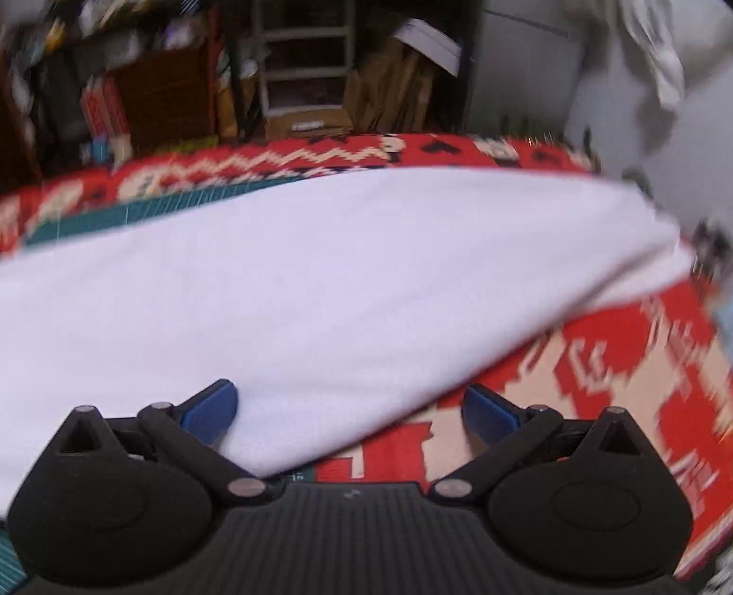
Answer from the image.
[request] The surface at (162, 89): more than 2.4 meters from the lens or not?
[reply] No
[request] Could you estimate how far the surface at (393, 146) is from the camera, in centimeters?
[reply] About 34.5 centimeters
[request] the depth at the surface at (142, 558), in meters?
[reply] About 0.032 meters
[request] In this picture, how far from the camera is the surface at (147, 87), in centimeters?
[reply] About 116.4 centimeters
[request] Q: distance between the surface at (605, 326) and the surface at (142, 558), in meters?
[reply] About 0.257 meters
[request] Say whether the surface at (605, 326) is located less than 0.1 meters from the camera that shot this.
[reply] No
